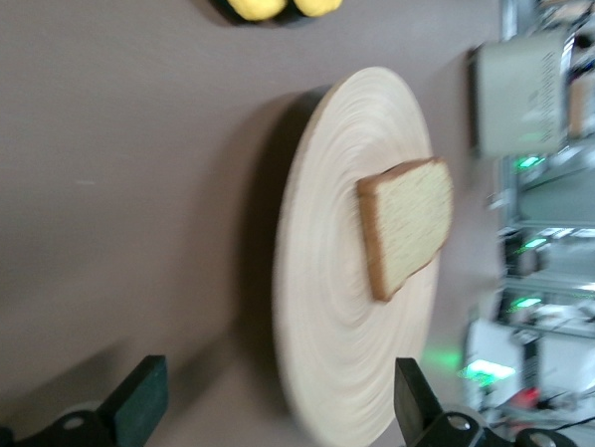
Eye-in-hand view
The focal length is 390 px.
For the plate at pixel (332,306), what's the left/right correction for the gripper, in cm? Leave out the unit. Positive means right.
2.9
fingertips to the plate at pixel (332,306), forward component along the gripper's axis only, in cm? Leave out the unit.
11.4
